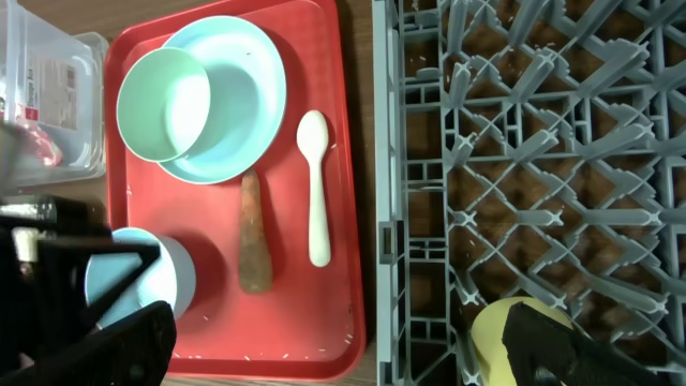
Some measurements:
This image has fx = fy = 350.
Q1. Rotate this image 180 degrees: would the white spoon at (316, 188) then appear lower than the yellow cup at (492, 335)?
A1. yes

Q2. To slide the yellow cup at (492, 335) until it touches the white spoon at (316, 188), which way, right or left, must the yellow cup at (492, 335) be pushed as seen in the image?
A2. left

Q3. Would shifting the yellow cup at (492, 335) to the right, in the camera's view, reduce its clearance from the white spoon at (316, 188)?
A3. no

